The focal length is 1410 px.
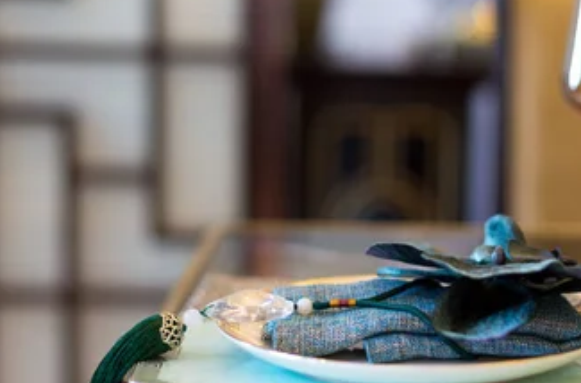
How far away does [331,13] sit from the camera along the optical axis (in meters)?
3.81

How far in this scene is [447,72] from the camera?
3.29 metres

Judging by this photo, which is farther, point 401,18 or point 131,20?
point 401,18

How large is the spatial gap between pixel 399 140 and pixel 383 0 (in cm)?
57

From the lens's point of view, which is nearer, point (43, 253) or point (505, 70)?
point (505, 70)

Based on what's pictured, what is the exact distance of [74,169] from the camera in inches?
100

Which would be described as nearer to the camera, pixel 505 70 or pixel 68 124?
pixel 505 70

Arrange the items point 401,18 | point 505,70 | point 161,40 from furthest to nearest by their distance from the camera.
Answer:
point 401,18 > point 161,40 > point 505,70

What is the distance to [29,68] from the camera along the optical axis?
2.52 meters

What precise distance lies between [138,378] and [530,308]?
0.74 ft

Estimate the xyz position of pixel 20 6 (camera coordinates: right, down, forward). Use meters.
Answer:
(-0.48, -0.33, 2.51)

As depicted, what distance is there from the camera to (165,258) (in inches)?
101

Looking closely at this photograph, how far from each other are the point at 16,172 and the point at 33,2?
1.00ft

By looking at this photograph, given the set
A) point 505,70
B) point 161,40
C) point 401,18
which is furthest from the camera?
point 401,18

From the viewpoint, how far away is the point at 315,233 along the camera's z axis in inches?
56.3

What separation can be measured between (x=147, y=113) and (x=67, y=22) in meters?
0.21

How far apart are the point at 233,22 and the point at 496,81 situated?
0.78 metres

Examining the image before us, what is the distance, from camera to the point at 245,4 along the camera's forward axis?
8.21 feet

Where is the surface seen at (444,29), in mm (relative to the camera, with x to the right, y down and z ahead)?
(412, -434, 3748)

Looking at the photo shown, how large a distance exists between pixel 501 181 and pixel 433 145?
1.52m

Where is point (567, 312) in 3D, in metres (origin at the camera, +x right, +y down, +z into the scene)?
(0.16, 0.07, 0.80)

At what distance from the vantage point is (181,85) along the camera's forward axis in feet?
8.33

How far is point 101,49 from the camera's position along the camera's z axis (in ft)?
8.23
